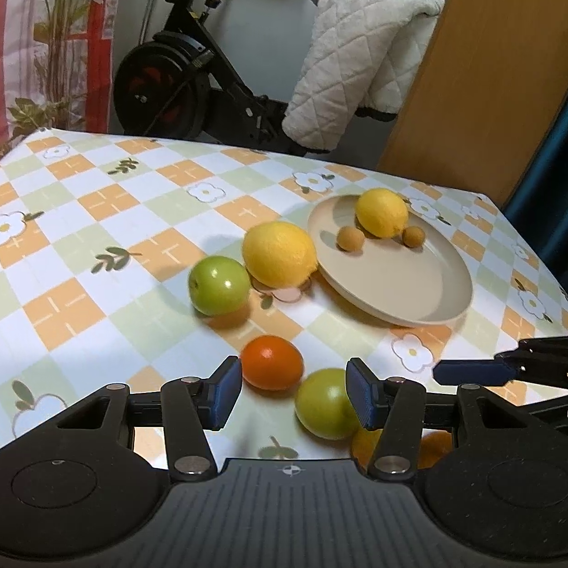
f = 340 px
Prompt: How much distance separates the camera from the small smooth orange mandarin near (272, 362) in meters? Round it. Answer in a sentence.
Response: I'd say 0.21 m.

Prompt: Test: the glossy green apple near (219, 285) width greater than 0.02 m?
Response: yes

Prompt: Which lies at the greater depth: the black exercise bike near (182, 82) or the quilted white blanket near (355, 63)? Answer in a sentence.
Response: The black exercise bike is further away.

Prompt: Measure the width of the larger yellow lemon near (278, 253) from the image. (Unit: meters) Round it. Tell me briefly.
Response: Maybe 0.06 m.

